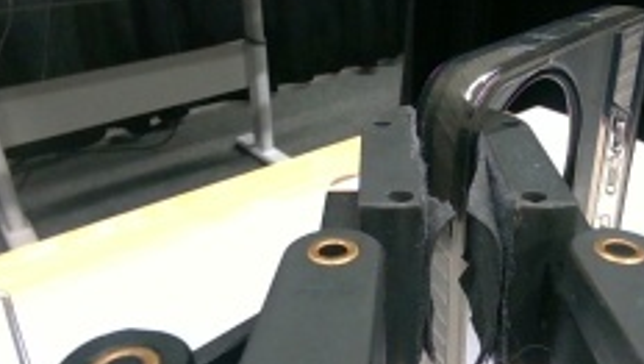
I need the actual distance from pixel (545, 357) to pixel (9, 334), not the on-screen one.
around 24.6 centimeters

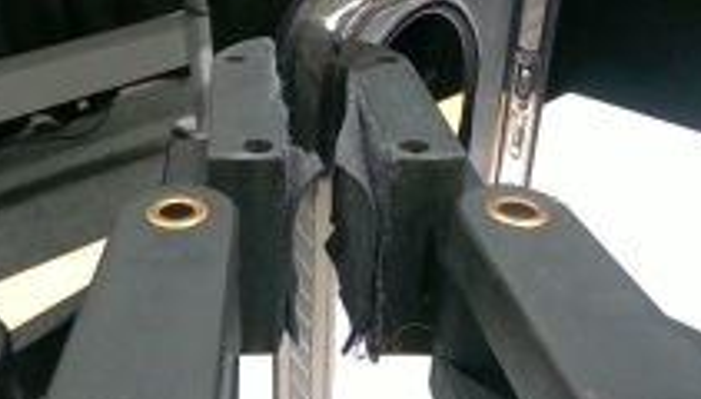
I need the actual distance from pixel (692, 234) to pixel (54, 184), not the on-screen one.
around 166.9 centimeters

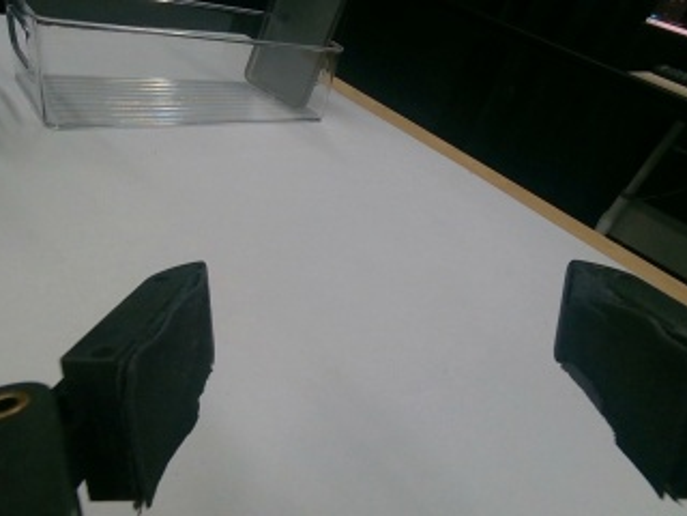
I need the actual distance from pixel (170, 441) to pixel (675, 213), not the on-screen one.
around 205.6 centimeters

